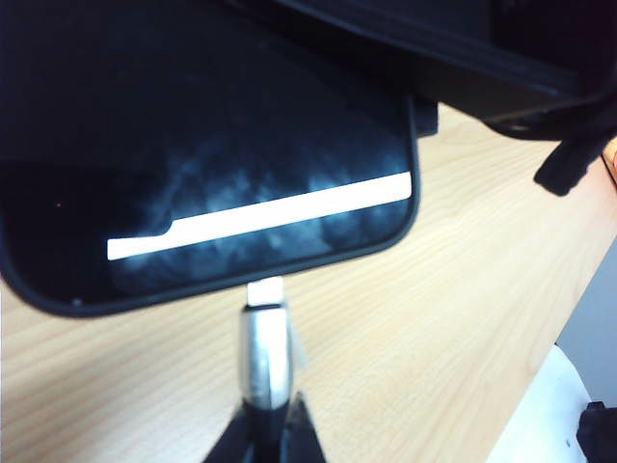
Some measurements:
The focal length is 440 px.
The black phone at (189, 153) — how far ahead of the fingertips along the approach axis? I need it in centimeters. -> The black phone at (189, 153) is 1.0 cm ahead.
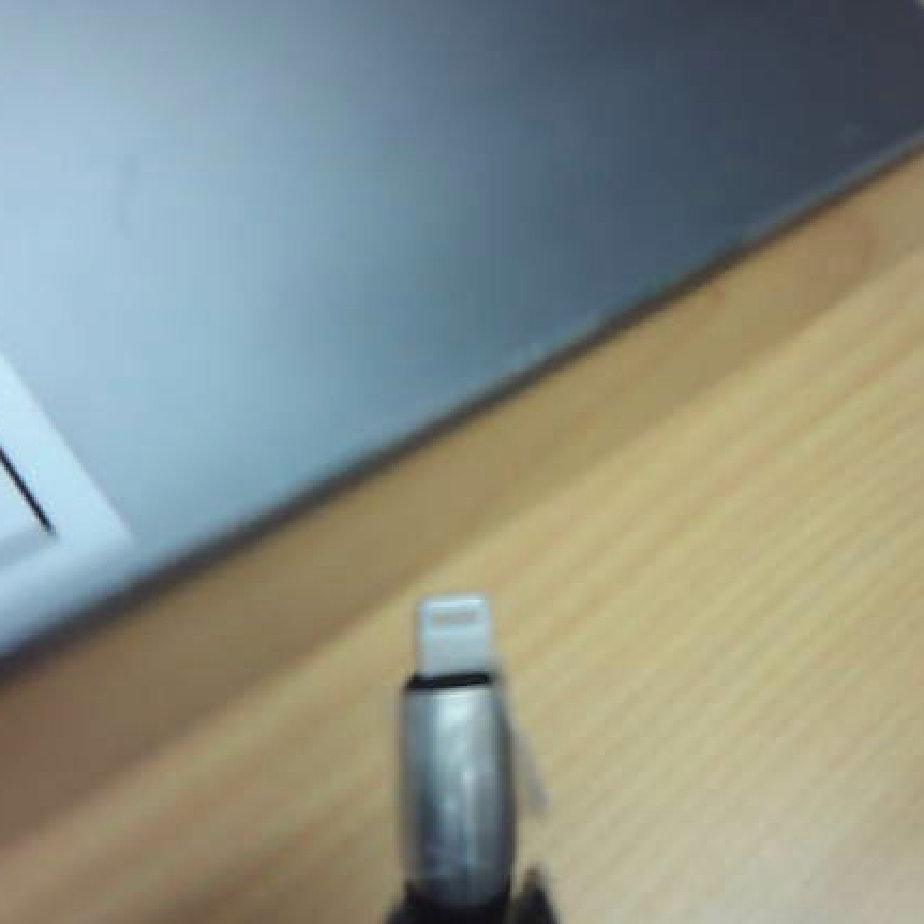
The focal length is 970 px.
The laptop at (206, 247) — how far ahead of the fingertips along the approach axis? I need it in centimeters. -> The laptop at (206, 247) is 8.8 cm ahead.
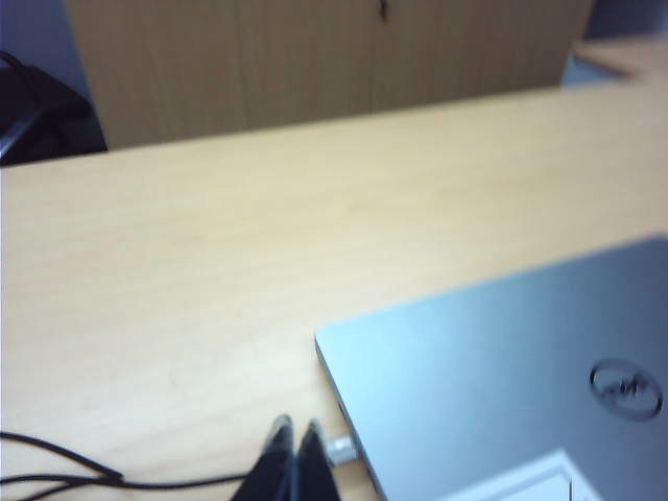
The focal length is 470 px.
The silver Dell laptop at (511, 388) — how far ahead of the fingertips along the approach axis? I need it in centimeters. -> The silver Dell laptop at (511, 388) is 15.0 cm ahead.
